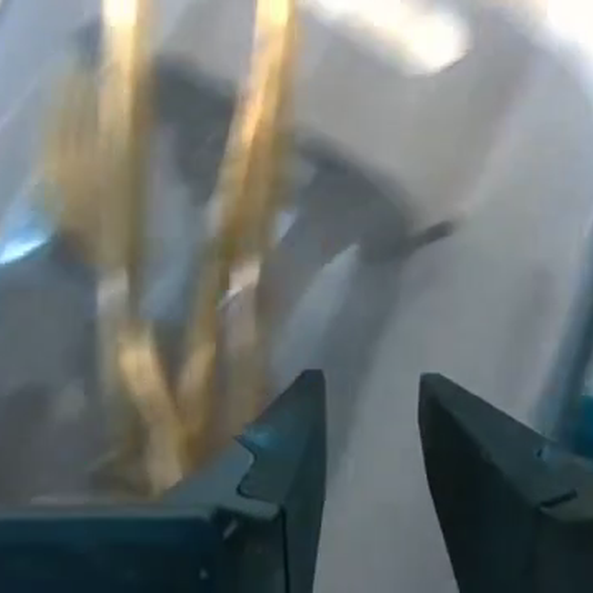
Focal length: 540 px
Input: How far does the hand need to go straight ahead to be even with the grey tray at 486,216?
Output: ~0.115 m.
Input: Give me the in-plane correction for aiming the gripper at the grey tray at 486,216.
Output: Right 0.054 m; up 0.015 m.
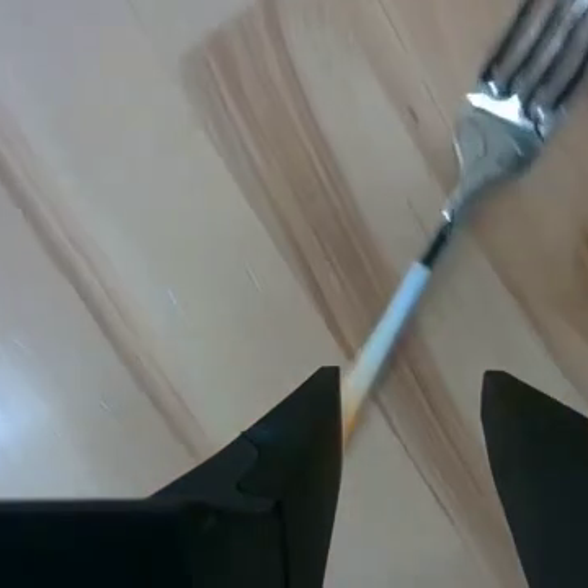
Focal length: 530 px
Input: How far does the hand need to go straight ahead to be even with the fork handle at 394,319?
Output: ~0.031 m.
Input: Give me the in-plane correction for aiming the gripper at the fork handle at 394,319.
Output: Left 0.003 m; up 0.004 m.
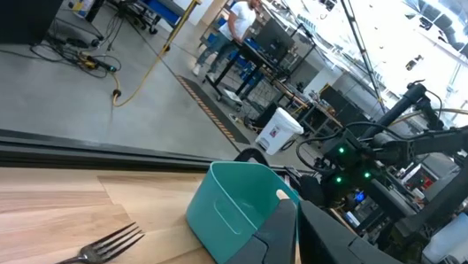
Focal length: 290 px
Input: How far does the hand need to go straight ahead to be even with the teal-handled fork at 82,255?
Output: ~0.102 m.
Input: Give me the in-plane correction for aiming the gripper at the teal-handled fork at 82,255.
Output: Left 0.170 m; down 0.101 m.
